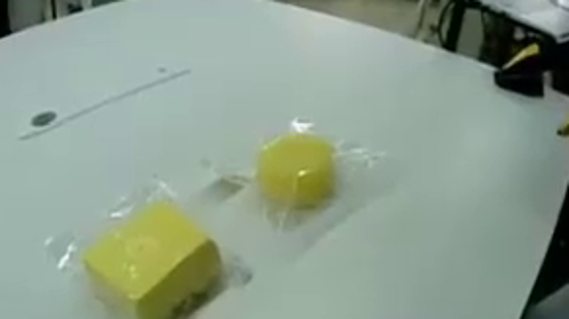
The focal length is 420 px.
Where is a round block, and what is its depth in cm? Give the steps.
Position in the image: (296, 169)
Endpoints: (255, 171), (335, 171)
Size in pixels = 335 - 255 = 80 px
Real size: about 7.5 cm
Distance = focal length * real size / size in pixels = 420 * 7.5 / 80 = 39.4 cm
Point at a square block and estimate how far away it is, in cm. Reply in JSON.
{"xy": [149, 263], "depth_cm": 26.4}
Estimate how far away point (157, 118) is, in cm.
50.3
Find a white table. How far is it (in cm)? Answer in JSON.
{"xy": [337, 77], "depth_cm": 64.9}
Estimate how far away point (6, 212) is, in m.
0.33
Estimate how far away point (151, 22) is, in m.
0.85
